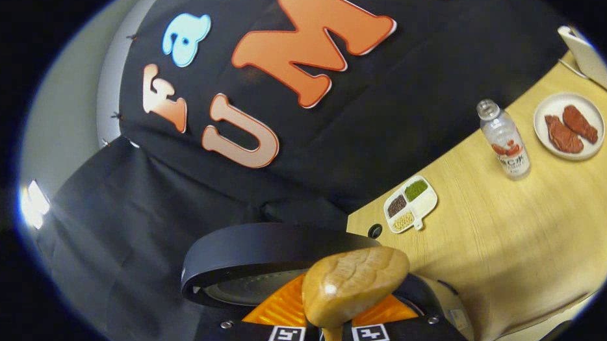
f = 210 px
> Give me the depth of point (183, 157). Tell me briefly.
Somewhere near 0.736 m.
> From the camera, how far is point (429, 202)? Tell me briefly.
0.457 m.
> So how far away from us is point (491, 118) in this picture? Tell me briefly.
About 0.216 m.
